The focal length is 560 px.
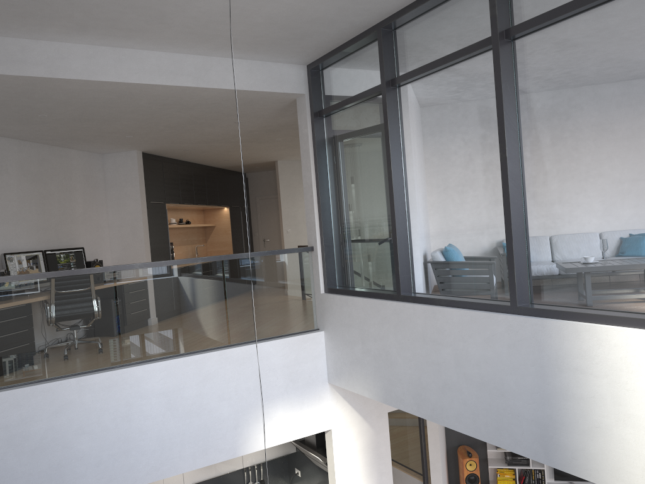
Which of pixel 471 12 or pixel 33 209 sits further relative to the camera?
pixel 33 209

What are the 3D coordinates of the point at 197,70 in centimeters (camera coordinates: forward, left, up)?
(526, 118, 161)

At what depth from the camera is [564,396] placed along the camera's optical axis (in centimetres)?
345

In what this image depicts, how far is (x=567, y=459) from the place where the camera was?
3.46 m

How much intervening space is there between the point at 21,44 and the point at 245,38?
181 cm

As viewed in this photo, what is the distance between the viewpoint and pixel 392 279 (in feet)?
16.7

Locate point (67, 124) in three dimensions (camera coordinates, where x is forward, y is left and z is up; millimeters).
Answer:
(6409, 2923, 1348)

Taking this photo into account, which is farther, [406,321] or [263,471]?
[263,471]

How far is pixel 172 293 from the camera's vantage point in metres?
5.20

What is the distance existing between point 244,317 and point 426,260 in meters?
1.96

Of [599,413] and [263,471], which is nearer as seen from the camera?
[599,413]

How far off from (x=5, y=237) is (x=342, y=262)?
416cm

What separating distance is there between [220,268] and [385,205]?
67.4 inches

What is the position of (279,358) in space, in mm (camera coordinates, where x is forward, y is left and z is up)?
(5635, 435, -1179)

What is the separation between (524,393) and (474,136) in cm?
185

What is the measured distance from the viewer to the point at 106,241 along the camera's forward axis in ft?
28.3

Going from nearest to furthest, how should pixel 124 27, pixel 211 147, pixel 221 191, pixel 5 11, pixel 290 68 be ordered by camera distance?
1. pixel 5 11
2. pixel 124 27
3. pixel 290 68
4. pixel 211 147
5. pixel 221 191

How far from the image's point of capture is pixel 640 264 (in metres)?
3.15

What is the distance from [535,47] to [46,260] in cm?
631

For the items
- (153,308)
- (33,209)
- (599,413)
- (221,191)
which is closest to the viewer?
(599,413)

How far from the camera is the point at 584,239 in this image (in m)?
3.43

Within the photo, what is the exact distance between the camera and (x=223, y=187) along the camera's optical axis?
11.6 meters

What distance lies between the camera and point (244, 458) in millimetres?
7643
